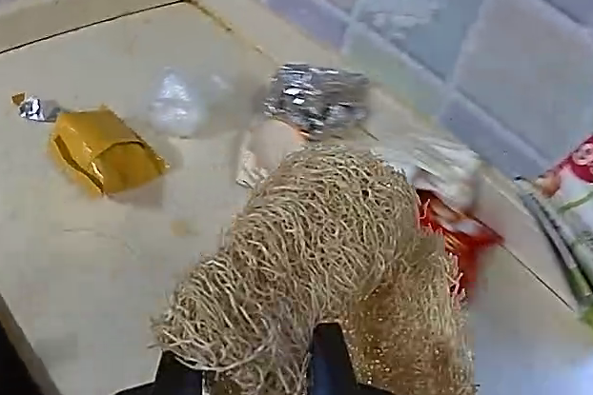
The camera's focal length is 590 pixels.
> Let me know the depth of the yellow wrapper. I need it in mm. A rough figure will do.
364 millimeters
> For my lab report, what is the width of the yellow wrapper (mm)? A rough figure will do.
71 millimeters
